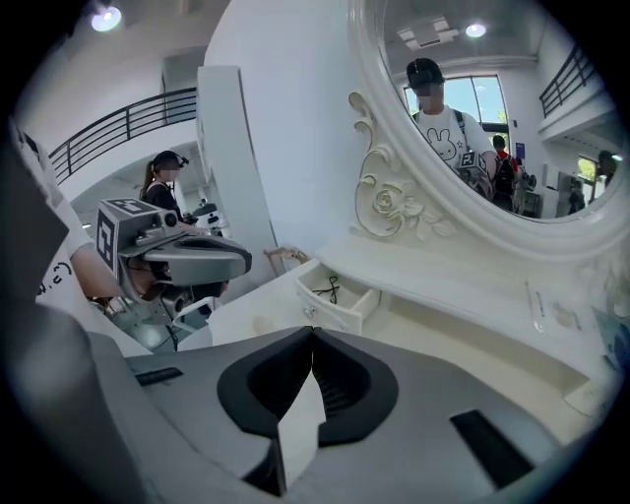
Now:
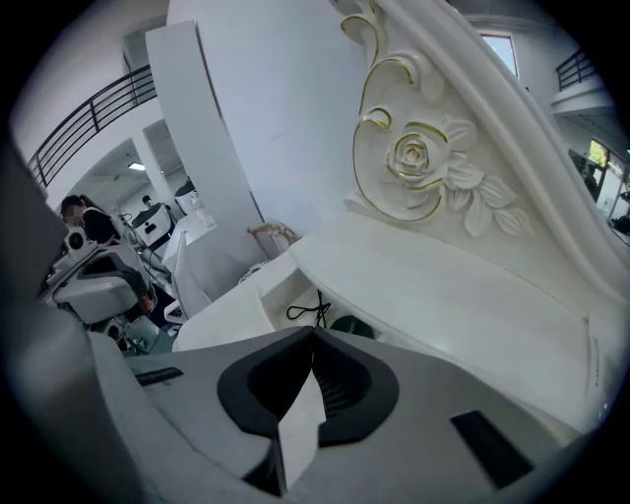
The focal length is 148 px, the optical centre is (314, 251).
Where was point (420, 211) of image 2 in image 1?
[392, 230]
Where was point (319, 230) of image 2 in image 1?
[332, 244]
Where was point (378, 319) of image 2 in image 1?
[367, 278]
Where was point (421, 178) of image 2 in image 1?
[389, 212]
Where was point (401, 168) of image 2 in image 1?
[379, 208]
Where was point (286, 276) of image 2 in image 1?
[309, 270]
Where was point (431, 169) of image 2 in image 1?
[393, 207]
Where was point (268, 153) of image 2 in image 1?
[293, 191]
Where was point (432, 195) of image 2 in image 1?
[397, 221]
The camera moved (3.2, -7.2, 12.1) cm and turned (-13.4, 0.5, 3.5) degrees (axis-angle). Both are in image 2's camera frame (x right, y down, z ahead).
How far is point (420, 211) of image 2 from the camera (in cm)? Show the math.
In image 1: (392, 230)
Lens distortion: too large to triangulate
Depth by eye ≈ 14.7 cm
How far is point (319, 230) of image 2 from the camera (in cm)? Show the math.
In image 1: (332, 244)
Lens distortion: small
With the camera's turn undone = (332, 244) rotated by (13.4, -0.5, -3.5) degrees = (330, 207)
Disparity in y = 207 − 230 = -23 px
Pixels from centre = 207 − 251 = -44 px
Depth = (focal length × move down − pixels from centre × move ahead) / disparity = (148 × (-7.2) − (-44) × 12.1) / (-23) = (-1065.6 − (-532.4)) / (-23) = -533.2 / (-23) = 23.2 cm
